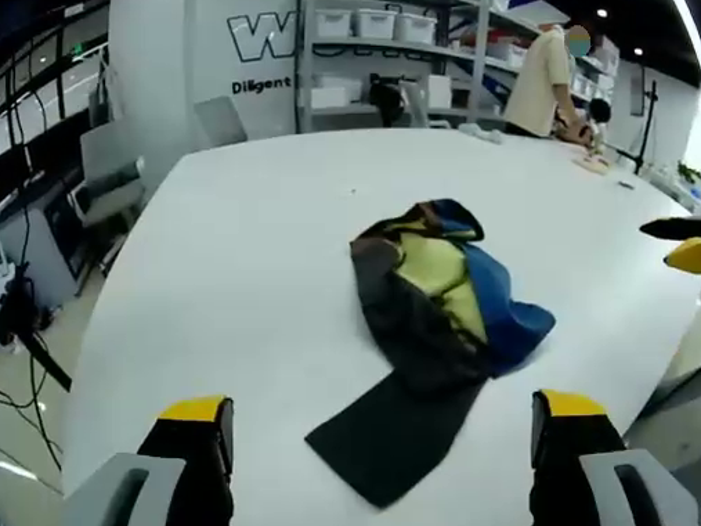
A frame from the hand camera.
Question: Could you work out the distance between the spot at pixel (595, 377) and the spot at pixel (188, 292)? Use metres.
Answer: 0.511 meters.

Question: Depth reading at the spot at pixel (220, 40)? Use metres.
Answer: 1.787 meters.

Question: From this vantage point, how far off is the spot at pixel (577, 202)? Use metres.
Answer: 0.608 meters.

